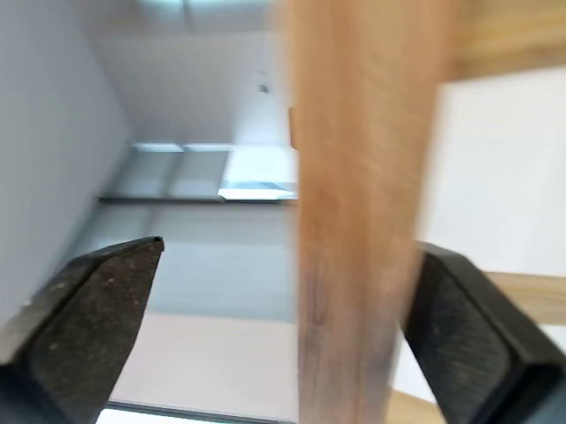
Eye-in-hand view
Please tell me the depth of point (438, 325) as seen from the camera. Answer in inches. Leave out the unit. 2.6
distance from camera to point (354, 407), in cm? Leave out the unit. 8.1
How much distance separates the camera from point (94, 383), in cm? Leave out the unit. 6.3
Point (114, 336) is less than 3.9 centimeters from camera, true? no
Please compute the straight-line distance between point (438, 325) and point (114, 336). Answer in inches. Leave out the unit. 3.2
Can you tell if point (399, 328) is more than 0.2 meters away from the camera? no
